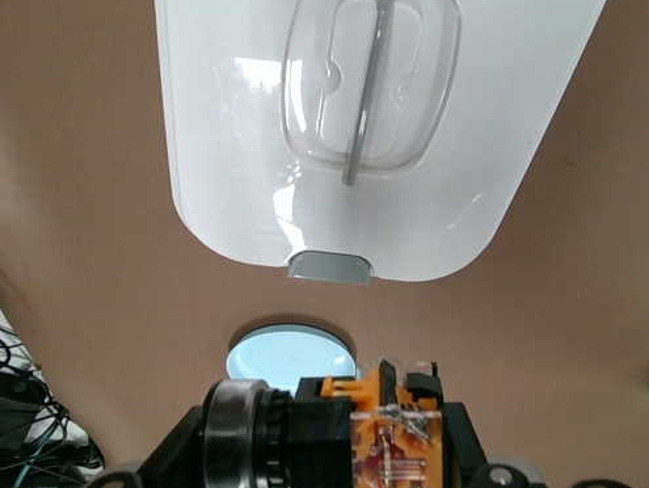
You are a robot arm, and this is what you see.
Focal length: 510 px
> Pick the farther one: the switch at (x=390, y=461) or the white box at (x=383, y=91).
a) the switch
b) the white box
b) the white box
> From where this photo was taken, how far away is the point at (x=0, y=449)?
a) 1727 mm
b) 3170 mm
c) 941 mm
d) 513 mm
c) 941 mm
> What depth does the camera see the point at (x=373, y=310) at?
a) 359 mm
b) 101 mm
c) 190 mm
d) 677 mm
d) 677 mm
